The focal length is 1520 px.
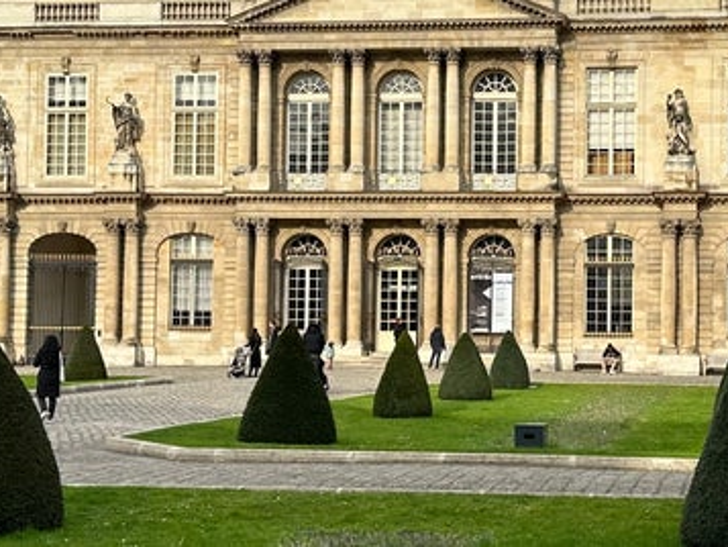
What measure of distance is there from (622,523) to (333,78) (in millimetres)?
33675

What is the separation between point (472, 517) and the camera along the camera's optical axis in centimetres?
1202

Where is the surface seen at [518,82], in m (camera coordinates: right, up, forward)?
(4.49, 5.54, 43.80)

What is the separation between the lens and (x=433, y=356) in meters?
41.8

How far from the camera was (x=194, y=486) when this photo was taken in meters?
14.3

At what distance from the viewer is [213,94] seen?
1810 inches

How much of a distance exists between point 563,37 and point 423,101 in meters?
4.50

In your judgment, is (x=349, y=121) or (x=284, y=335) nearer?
(x=284, y=335)

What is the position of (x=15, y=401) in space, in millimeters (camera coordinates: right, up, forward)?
(-2482, -912, 11116)

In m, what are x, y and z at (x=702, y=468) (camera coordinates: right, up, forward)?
(2.20, -1.27, 9.72)

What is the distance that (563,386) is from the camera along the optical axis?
33144 mm

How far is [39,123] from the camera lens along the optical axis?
47.0 meters

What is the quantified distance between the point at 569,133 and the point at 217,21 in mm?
11007

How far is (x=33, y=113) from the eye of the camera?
154 feet

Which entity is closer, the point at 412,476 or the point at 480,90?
the point at 412,476

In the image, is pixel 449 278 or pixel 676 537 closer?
pixel 676 537

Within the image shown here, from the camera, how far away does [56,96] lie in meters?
47.0

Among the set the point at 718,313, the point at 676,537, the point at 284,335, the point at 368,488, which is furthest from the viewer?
the point at 718,313

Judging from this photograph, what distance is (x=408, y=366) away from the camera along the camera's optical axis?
2266cm

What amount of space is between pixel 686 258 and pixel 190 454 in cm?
2782

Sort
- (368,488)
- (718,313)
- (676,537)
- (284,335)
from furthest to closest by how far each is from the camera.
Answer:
(718,313), (284,335), (368,488), (676,537)

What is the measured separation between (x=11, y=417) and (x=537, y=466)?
6.94 m

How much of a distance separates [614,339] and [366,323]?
733 centimetres
